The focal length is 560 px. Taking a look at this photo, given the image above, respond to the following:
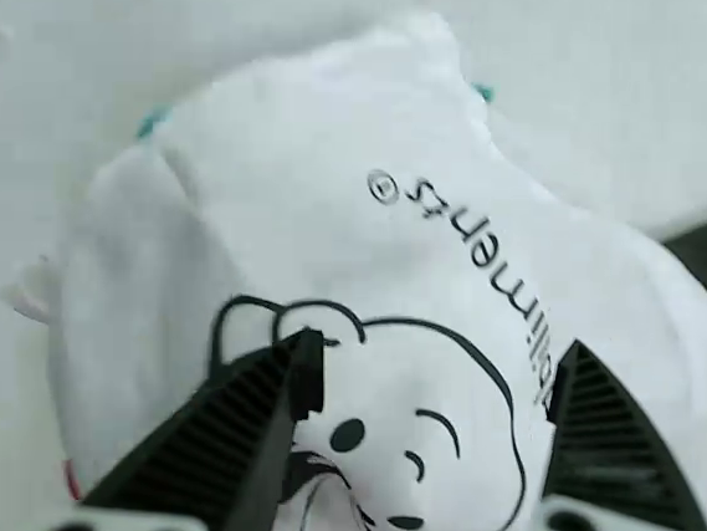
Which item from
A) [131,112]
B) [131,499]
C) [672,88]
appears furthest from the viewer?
[131,112]

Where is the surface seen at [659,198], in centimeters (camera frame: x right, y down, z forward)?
(14.5, -3.2, 26.7)

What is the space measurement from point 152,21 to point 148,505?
0.330 meters

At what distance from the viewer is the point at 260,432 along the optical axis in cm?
9.9

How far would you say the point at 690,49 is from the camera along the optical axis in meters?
0.269

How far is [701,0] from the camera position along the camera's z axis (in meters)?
0.269

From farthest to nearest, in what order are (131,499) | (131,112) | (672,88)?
(131,112)
(672,88)
(131,499)

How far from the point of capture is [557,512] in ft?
0.239

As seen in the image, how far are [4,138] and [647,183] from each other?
1.233 feet

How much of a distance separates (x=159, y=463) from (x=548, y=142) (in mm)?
249

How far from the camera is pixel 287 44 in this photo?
12.52 inches

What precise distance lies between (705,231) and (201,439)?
0.827 ft

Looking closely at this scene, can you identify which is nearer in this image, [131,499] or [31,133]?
[131,499]

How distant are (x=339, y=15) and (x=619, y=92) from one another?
0.152 m

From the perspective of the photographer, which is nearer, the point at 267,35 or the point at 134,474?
the point at 134,474

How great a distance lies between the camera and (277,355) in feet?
0.397

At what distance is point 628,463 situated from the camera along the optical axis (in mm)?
84

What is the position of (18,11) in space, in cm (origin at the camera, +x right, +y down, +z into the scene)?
(-21.8, -16.5, 36.4)

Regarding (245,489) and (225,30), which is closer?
(245,489)

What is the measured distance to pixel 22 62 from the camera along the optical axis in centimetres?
35.9

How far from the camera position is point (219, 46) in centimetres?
32.8

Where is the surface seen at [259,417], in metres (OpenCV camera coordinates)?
(-0.017, 0.027, 0.102)

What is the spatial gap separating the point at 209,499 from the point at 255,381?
0.031 m
